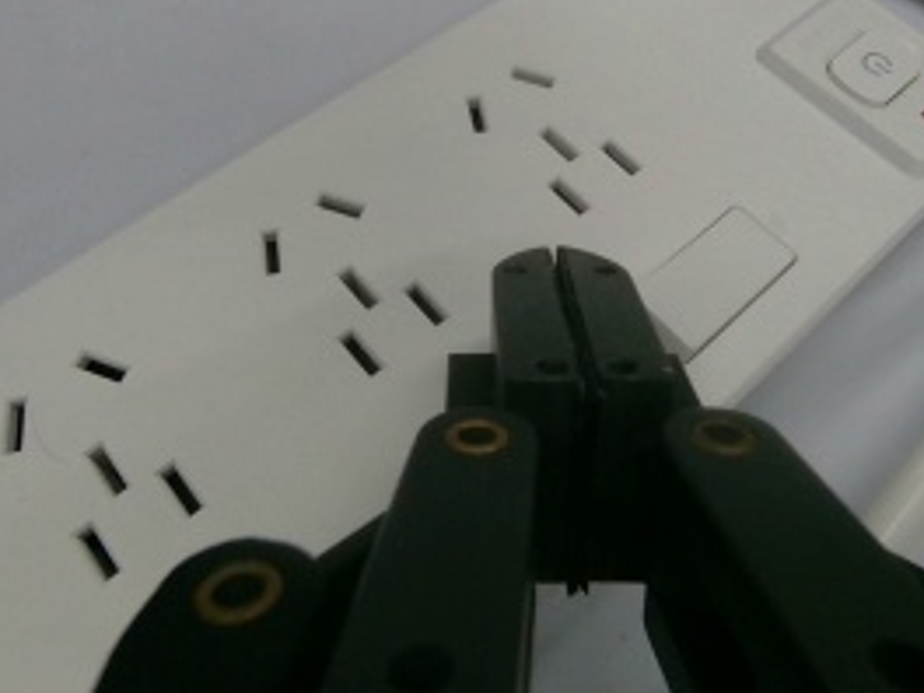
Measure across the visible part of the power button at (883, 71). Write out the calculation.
True span ≈ 1.3 cm
Opposite edges: (854, 42), (901, 89)
Span in the image = sqrt((901 - 854)^2 + (89 - 42)^2) = 66 px
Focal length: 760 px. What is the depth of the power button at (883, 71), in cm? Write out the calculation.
Depth = focal length * true span / span in the image = 760 * 1.3 / 66 = 15.0 cm
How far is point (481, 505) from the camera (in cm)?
6.3
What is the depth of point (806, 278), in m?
0.12
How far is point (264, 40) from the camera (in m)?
0.18
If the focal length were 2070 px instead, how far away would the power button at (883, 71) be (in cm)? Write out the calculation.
Depth = focal length * true span / span in the image = 2070 * 1.3 / 66 = 40.8 cm
